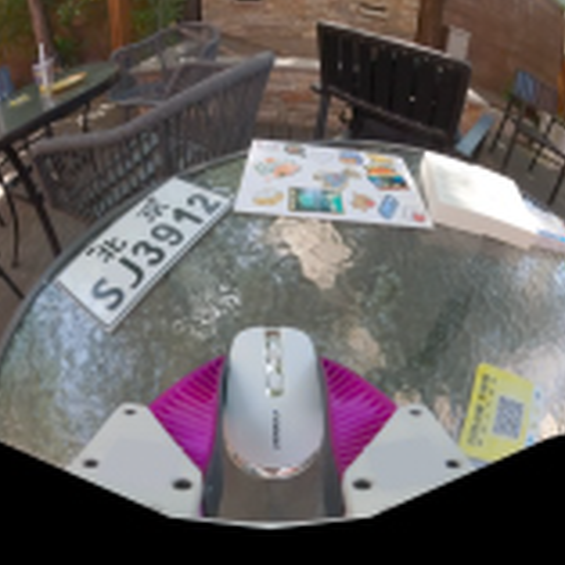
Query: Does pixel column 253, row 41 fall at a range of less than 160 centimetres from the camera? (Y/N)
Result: N
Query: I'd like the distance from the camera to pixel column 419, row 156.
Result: I'd say 40.5 centimetres.
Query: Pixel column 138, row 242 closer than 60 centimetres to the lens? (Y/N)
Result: Y
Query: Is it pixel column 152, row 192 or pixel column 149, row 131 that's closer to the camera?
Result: Pretty sure it's pixel column 152, row 192.
